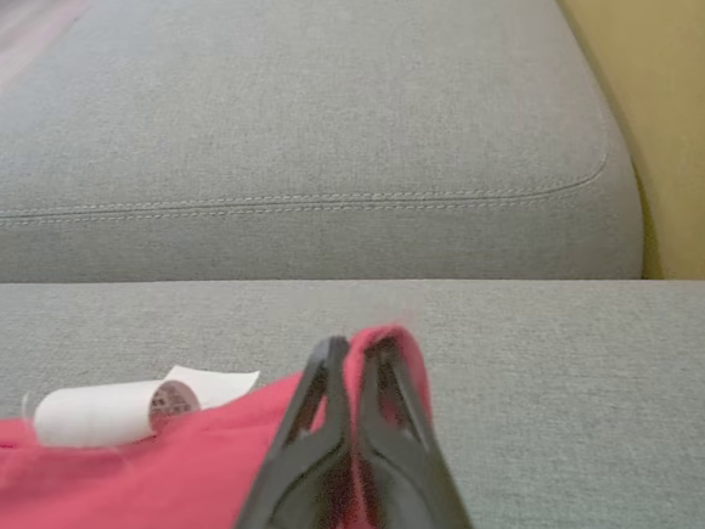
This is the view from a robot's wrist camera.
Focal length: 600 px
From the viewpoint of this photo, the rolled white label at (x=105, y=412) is 7.3 inches away.
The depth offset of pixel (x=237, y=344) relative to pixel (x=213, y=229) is -5.8 inches.
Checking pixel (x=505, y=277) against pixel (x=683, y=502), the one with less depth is pixel (x=683, y=502).
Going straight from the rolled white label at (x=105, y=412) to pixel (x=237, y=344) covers 2.9 inches.
